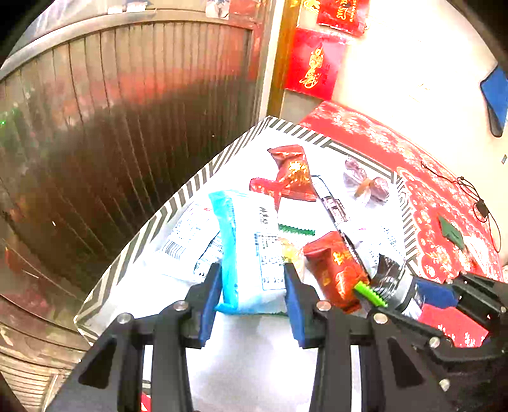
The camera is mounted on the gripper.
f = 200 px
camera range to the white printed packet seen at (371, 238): 15.4 cm
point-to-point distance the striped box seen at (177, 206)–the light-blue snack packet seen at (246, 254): 8.7 cm
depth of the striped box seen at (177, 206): 15.6 cm
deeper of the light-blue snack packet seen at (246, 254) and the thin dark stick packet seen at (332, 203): the thin dark stick packet
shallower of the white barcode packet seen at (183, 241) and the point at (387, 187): the white barcode packet seen at (183, 241)
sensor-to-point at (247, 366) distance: 10.7 cm
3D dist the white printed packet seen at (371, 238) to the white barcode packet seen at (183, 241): 16.4 cm
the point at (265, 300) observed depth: 9.4 cm
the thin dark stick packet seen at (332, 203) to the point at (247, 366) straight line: 17.6 cm
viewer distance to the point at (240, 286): 9.0 cm
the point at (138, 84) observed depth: 20.1 cm
